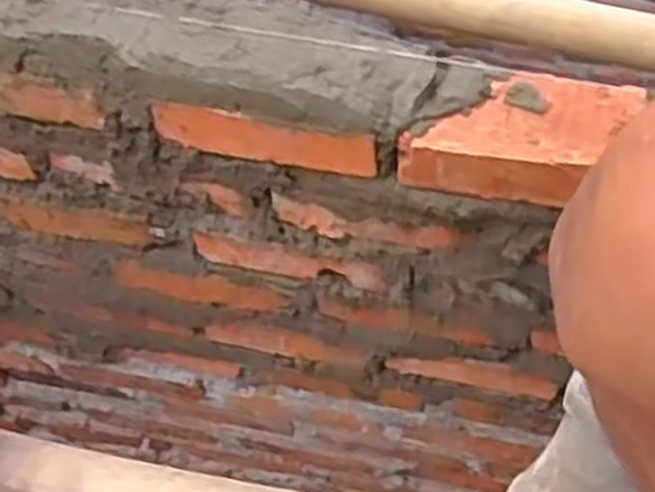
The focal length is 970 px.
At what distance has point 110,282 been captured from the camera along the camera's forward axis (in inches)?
35.20

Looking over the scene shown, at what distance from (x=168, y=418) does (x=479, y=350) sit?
1.556 ft

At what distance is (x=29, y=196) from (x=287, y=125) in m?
0.268

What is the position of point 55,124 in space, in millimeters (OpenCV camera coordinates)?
(-191, -86, 736)

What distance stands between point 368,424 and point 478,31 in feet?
1.563

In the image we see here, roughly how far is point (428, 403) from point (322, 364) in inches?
4.16

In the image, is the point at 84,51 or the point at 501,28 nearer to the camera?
the point at 84,51

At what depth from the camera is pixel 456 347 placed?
2.673 ft

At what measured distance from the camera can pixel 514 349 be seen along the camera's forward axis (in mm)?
793

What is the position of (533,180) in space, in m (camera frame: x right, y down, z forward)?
(0.135, -0.043, 0.623)

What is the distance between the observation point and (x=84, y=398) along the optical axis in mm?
1182

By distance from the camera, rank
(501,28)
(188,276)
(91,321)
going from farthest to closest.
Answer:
1. (501,28)
2. (91,321)
3. (188,276)

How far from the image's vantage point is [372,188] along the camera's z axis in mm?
681

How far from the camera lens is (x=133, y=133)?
71.6 cm

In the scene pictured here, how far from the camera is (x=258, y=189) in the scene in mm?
726

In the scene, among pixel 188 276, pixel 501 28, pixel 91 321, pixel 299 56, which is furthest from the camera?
pixel 501 28

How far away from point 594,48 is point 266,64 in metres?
0.557

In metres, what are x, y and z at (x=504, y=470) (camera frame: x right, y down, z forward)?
(0.191, 0.242, 1.022)

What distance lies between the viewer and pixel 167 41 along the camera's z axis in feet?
2.165

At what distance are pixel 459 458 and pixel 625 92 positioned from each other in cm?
51.3

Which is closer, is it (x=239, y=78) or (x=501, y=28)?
(x=239, y=78)

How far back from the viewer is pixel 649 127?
0.239m

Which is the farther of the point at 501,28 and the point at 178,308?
the point at 501,28
